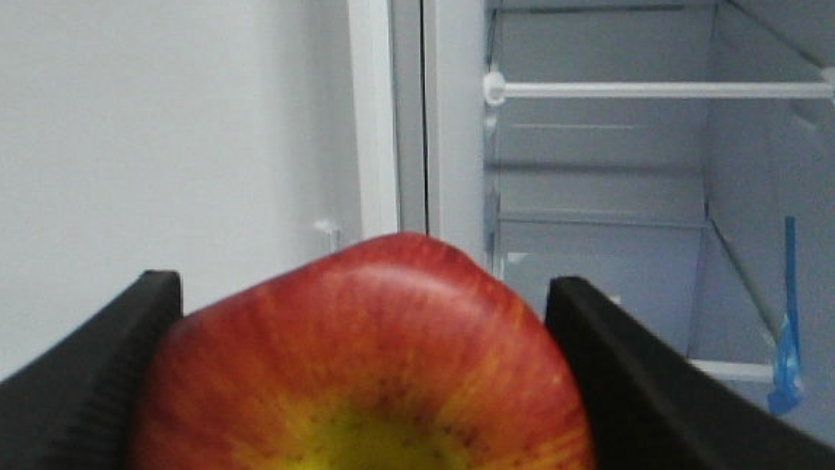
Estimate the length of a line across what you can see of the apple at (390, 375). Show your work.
True span ≈ 5.1 cm
Endpoints: (147, 375), (570, 375)
Span in the image = 570 − 147 = 423 px
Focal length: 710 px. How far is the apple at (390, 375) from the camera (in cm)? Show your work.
Depth = focal length × true span ÷ span in the image = 710 × 5.1 ÷ 423 = 8.6 cm
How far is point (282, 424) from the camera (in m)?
0.083
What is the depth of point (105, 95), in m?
0.368
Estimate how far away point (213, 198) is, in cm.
41.6
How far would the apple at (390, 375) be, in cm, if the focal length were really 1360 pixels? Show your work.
Depth = focal length × true span ÷ span in the image = 1360 × 5.1 ÷ 423 = 16.4 cm
